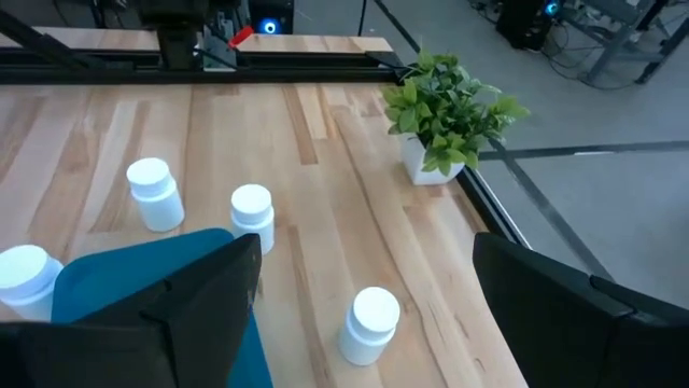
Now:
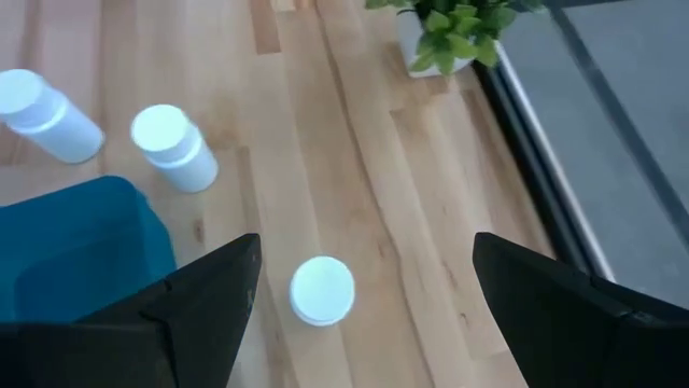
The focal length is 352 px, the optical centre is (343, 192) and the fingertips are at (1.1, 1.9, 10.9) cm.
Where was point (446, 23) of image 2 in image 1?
[444, 142]
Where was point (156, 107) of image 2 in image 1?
[248, 186]
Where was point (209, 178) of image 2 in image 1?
[269, 245]
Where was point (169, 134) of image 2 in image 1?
[259, 202]
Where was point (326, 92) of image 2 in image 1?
[354, 191]
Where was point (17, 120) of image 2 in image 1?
[142, 190]
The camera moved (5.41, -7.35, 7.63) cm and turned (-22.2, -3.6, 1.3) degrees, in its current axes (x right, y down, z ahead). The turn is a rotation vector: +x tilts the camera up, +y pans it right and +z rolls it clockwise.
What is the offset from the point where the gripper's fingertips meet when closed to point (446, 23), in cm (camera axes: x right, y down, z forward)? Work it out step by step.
Same point in image 1: (444, 142)
Lens distortion: small
Without the rotation = (444, 142) rotated by (22.2, 3.6, -1.3) degrees = (483, -20)
Disparity in y = -20 - 23 = -43 px
Pixels from centre = -20 - 192 = -212 px
Depth = (focal length * move down - pixels from centre * move ahead) / disparity = (352 * (-7.35) - (-212) * 7.63) / (-43) = (-2587.2 - (-1617.56)) / (-43) = -969.64 / (-43) = 22.5 cm
Right of the camera = (x - centre x) * depth / focal length = (446 - 343) * 22.5 / 352 = 6.6 cm
Down from the camera = (y - centre y) * depth / focal length = (23 - 192) * 22.5 / 352 = -10.8 cm
Offset = (right, down, depth) - fingertips = (6.6, -10.8, 22.5) - (1.1, 1.9, 10.9) = (5.5, -12.7, 11.6) cm
Would closing now pinch that exact spot? no
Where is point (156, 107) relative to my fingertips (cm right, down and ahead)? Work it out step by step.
Same point in image 1: (248, 186)
Lens distortion: small
Without the rotation = (248, 186) rotated by (22.2, 3.6, -1.3) degrees = (263, 45)
Disparity in x = 263 - 156 = 107 px
Pixels from centre = 263 - 343 = -80 px
Depth = (focal length * move right - pixels from centre * move ahead) / disparity = (352 * 5.41 - (-80) * 7.63) / 107 = (1904.32 - (-610.4)) / 107 = 2514.72 / 107 = 23.5 cm
Right of the camera ≈ -12.6 cm
Down from the camera ≈ -5.8 cm
Offset = (right, down, depth) - fingertips = (-12.6, -5.8, 23.5) - (1.1, 1.9, 10.9) = (-13.7, -7.7, 12.6) cm
Would closing now pinch that exact spot? no
